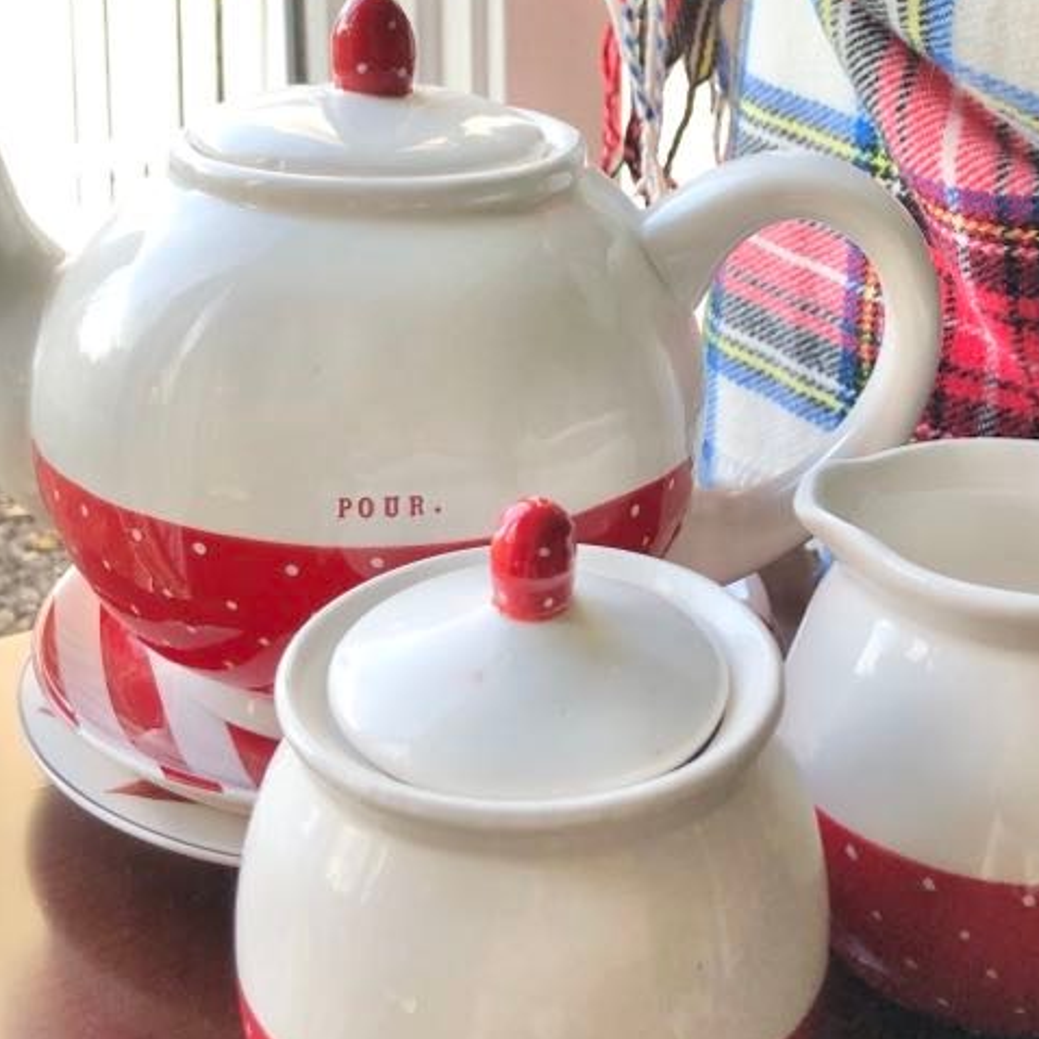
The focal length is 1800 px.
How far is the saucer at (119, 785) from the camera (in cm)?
49.2
